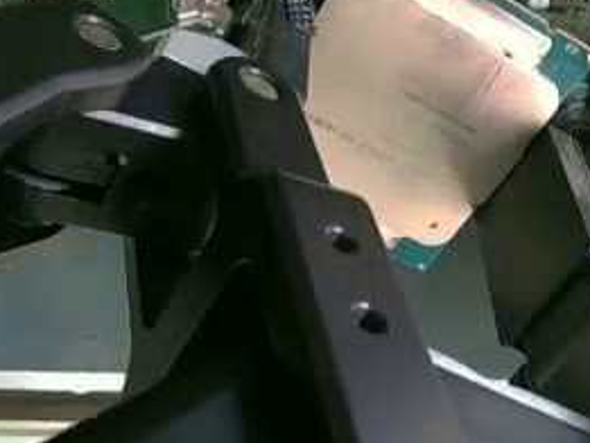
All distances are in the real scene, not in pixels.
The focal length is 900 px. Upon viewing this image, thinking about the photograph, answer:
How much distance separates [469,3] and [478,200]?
37 millimetres

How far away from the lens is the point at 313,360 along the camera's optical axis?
0.249ft

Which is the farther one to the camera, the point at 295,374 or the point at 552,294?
the point at 552,294

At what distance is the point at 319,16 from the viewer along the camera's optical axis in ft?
0.464

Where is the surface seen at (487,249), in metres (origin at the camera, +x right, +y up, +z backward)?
(0.034, -0.005, -0.155)

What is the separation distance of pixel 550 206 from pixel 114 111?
7.2cm

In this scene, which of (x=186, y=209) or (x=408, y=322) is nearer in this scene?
(x=408, y=322)

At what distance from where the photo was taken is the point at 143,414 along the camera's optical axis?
73mm

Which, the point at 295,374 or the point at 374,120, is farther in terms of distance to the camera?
the point at 374,120

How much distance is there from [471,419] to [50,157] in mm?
55

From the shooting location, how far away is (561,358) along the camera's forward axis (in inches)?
4.80

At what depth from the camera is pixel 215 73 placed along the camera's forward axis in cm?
11.5

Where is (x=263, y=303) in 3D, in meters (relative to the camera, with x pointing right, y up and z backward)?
(-0.003, -0.008, -0.087)

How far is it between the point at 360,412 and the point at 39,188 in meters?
0.051

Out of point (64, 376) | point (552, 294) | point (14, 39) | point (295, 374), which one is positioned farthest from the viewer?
point (64, 376)

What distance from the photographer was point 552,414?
93mm

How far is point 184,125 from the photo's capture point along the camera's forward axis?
0.110 m

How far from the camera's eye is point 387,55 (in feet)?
0.473

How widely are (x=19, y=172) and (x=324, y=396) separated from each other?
0.163ft

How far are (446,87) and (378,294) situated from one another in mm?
70

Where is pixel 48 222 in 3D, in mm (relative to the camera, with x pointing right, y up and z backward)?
(-29, 0, -107)

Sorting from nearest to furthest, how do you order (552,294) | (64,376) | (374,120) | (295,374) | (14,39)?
(295,374)
(14,39)
(552,294)
(374,120)
(64,376)

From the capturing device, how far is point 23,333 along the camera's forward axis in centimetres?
27.9
